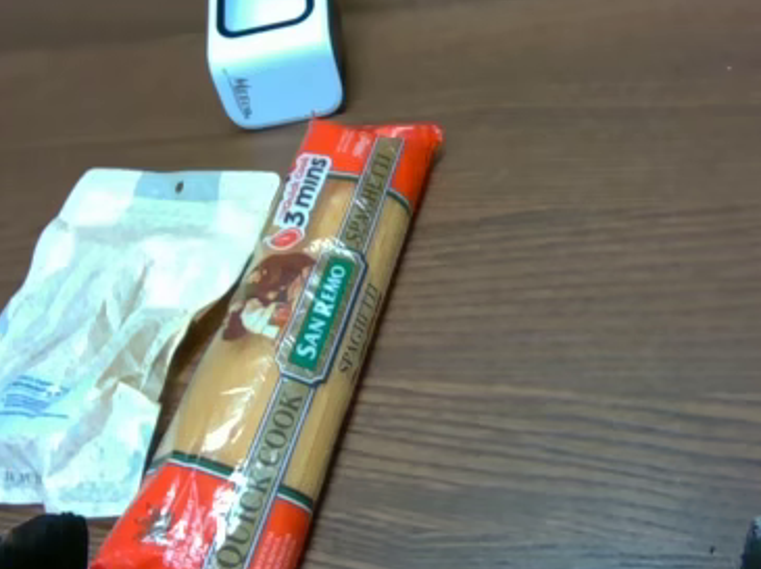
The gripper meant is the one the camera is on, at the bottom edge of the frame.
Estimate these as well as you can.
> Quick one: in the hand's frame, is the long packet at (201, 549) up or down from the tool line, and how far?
down by 12.5 cm
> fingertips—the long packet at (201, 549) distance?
19.7 cm
